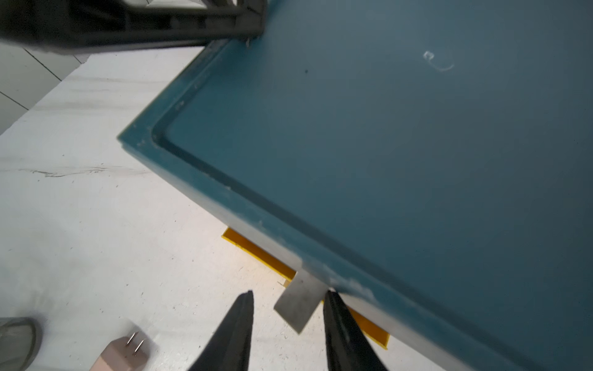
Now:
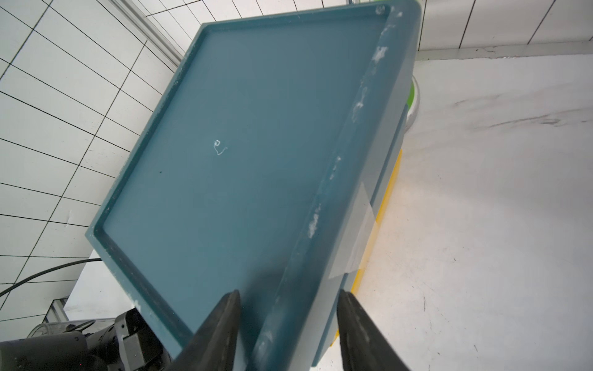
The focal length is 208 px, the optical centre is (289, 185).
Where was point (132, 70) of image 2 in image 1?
out of view
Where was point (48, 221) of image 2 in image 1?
out of view
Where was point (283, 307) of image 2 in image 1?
moved
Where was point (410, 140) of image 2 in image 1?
hidden
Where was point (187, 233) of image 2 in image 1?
[390, 163]
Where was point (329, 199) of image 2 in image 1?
moved
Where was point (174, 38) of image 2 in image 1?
out of view
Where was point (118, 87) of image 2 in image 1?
out of view
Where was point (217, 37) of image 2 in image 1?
out of view
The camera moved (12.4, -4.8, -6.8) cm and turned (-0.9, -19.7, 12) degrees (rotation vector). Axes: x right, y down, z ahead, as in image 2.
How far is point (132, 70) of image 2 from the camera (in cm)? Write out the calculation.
Match in image 1: out of view, so can't triangulate
Depth by eye: about 60.0 cm
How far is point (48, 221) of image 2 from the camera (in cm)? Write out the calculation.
Match in image 1: out of view, so can't triangulate
Depth by eye: about 52.1 cm
